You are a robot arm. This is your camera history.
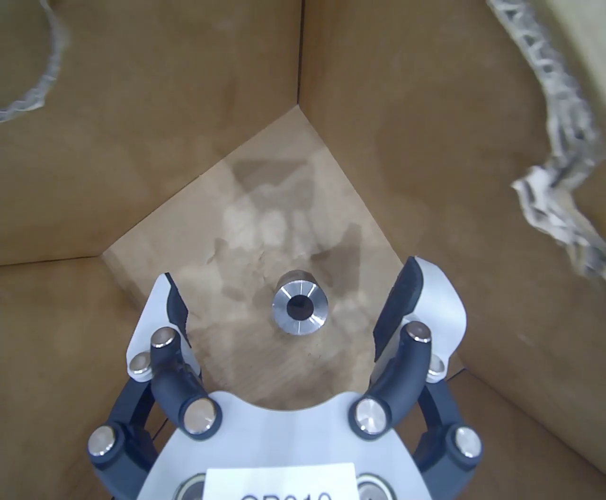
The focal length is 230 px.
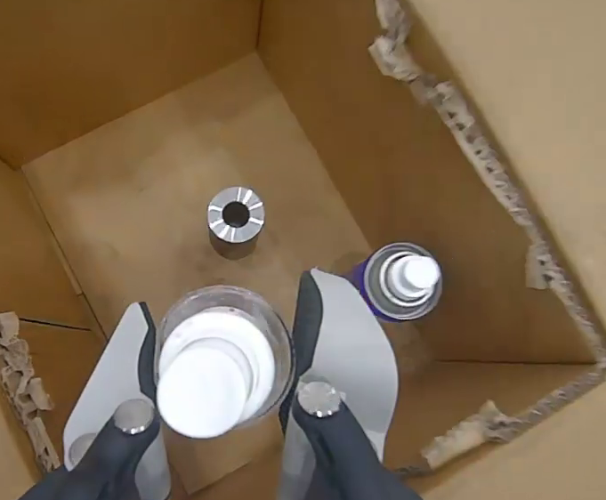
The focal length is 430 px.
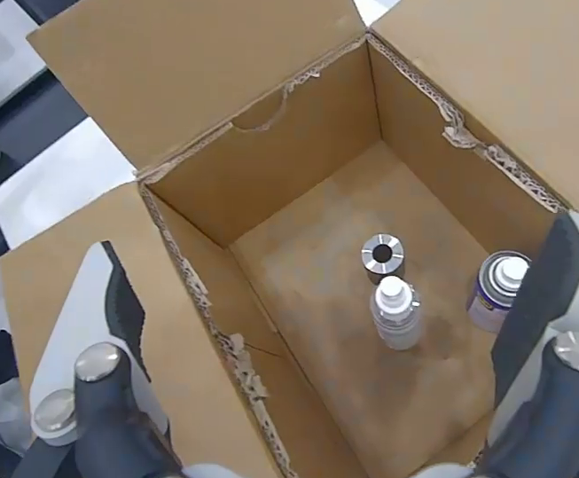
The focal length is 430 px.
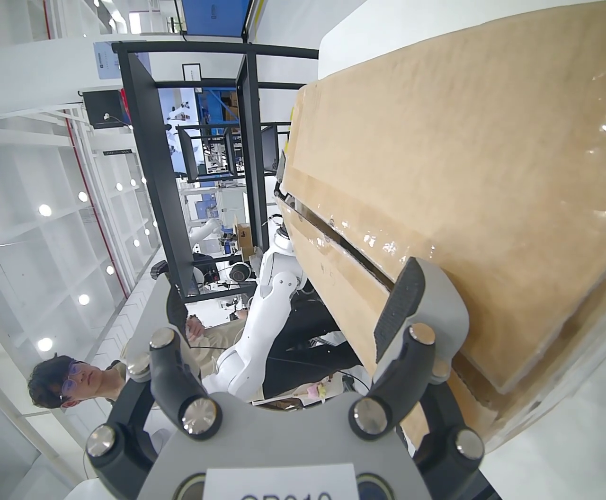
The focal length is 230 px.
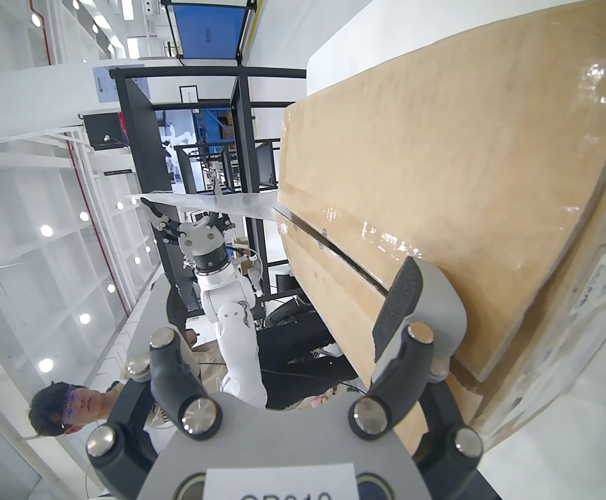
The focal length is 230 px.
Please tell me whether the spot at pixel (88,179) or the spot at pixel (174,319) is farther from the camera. the spot at pixel (88,179)
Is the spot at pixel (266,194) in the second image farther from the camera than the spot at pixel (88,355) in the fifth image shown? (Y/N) N
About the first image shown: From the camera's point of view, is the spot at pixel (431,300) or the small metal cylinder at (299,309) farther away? the small metal cylinder at (299,309)
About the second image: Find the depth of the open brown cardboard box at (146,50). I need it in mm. 289mm
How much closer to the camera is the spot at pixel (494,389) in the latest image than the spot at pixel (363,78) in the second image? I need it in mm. 174mm
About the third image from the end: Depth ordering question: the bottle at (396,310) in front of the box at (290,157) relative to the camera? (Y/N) Y
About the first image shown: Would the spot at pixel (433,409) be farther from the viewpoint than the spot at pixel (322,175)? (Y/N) N
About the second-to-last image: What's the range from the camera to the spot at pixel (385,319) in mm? 88mm
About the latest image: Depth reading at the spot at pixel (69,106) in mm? 2637mm
